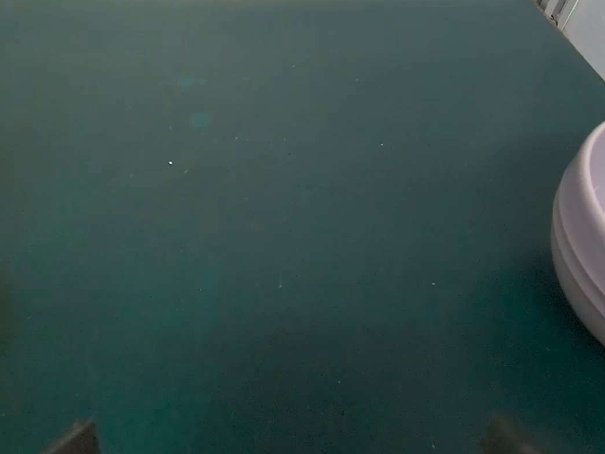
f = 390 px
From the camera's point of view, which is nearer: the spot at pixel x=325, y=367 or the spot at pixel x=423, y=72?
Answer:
the spot at pixel x=325, y=367
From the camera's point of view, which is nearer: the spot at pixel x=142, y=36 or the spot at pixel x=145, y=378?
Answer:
the spot at pixel x=145, y=378
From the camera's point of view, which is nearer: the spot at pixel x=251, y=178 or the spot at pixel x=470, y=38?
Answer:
the spot at pixel x=251, y=178
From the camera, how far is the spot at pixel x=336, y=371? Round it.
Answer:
about 0.17 m
